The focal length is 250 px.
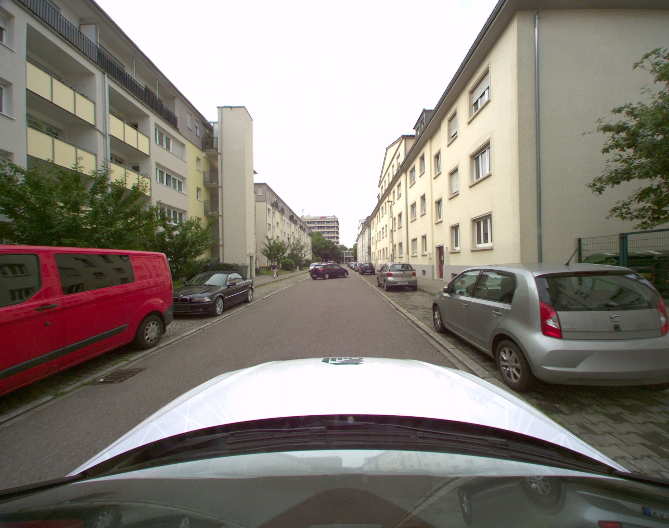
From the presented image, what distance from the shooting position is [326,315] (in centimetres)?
721

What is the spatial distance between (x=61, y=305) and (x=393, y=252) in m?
27.9

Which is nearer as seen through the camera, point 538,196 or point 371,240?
point 538,196

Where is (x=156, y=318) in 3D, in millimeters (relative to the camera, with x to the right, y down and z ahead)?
(-3735, 1124, 5126)

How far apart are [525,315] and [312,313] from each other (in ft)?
18.4

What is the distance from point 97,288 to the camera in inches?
152

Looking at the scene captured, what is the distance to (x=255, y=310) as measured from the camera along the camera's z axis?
862cm

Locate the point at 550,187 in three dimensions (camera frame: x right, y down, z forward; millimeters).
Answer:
(7476, -2641, 8852)

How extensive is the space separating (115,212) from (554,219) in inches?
639

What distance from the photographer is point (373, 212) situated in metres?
44.7

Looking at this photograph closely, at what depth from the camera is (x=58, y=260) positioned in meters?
3.40

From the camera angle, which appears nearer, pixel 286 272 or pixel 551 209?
pixel 551 209

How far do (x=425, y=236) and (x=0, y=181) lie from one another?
20.9m

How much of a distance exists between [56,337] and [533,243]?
474 inches

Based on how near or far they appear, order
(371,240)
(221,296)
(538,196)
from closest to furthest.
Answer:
1. (221,296)
2. (538,196)
3. (371,240)

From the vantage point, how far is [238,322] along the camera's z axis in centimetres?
682

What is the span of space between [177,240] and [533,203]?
673 inches

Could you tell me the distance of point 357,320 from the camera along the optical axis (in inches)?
259

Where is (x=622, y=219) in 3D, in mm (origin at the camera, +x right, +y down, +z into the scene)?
(8089, -1207, 7159)

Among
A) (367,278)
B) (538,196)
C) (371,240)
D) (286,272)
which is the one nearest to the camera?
(538,196)

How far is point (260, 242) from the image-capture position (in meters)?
42.9

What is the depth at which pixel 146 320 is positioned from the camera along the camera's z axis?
4971 millimetres
